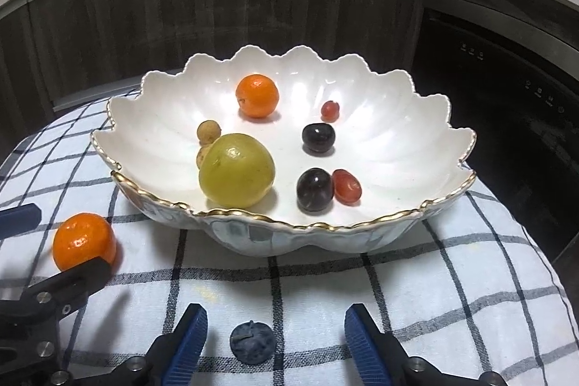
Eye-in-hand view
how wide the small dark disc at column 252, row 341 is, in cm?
about 2.2cm

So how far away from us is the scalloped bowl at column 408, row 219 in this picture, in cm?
about 10.4cm

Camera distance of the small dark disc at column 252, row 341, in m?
about 0.124m

